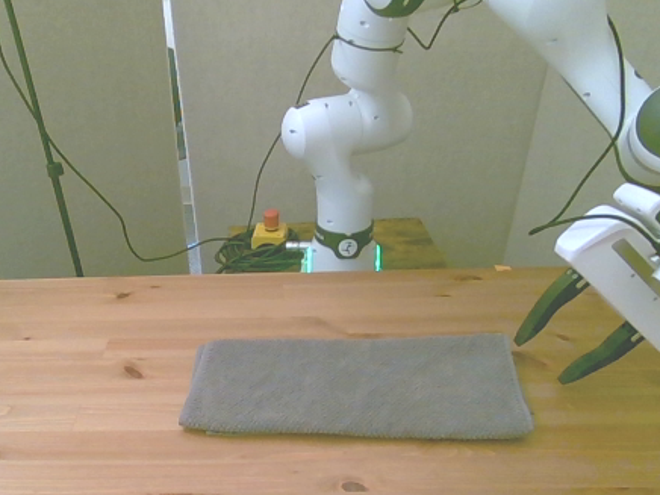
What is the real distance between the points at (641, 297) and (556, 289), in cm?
8.6
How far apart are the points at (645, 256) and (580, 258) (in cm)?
7.2
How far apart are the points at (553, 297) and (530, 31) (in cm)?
31.7
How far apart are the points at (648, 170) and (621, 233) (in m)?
0.105
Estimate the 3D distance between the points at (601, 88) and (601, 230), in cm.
24.2
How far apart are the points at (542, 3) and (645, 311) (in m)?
0.362
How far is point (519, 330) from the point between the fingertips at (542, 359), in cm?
5.0
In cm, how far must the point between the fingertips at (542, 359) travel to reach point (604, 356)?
6.7
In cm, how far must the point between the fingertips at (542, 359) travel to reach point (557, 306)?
7.6
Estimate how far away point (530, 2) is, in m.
0.669
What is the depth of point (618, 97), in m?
0.723
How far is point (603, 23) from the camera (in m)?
0.696
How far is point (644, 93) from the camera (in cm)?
71.4
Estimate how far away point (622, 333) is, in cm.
67.7
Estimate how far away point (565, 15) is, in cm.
67.0
